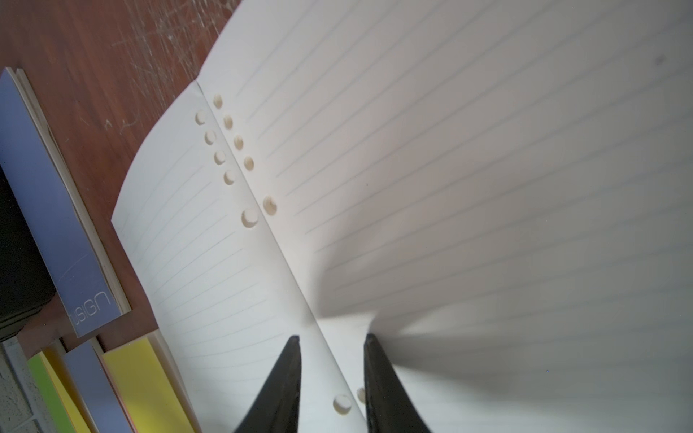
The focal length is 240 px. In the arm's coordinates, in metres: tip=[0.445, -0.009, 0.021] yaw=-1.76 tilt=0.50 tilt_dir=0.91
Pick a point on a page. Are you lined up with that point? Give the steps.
Page: pixel (229, 307)
Where the gripper would land: (350, 334)
Gap right in the image ≈ -0.072 m
Gap up in the image ≈ -0.008 m (as if seen from straight overhead; perspective puts the point's pixel above the landing spot)
Image right, in the arm's axes = (cos(yaw), sin(yaw)) = (cos(-1.76), sin(-1.76)) = (-0.188, -0.982)
Image up, in the arm's axes = (-sin(yaw), cos(yaw)) = (0.982, -0.188)
Move = gap right × image right + gap up × image up = -0.072 × (-0.188, -0.982) + (-0.008) × (0.982, -0.188) = (0.006, 0.072) m
Goal = tip + move = (0.445, -0.009) + (0.006, 0.072) = (0.451, 0.063) m
Length of the move = √(0.006² + 0.072²) = 0.072 m
Lined up (within 0.02 m)? 0.072 ≥ 0.02, so no
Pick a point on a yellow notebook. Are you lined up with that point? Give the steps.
Yellow notebook: pixel (150, 400)
Where the gripper would land: (350, 334)
Gap right in the image ≈ -0.192 m
Gap up in the image ≈ -0.132 m
Image right, in the arm's axes = (cos(yaw), sin(yaw)) = (cos(-1.76), sin(-1.76)) = (-0.188, -0.982)
Image up, in the arm's axes = (-sin(yaw), cos(yaw)) = (0.982, -0.188)
Move = gap right × image right + gap up × image up = -0.192 × (-0.188, -0.982) + (-0.132) × (0.982, -0.188) = (-0.094, 0.213) m
Goal = tip + move = (0.445, -0.009) + (-0.094, 0.213) = (0.351, 0.204) m
Length of the move = √((-0.094)² + 0.213²) = 0.233 m
Lined up (within 0.02 m)? 0.233 ≥ 0.02, so no
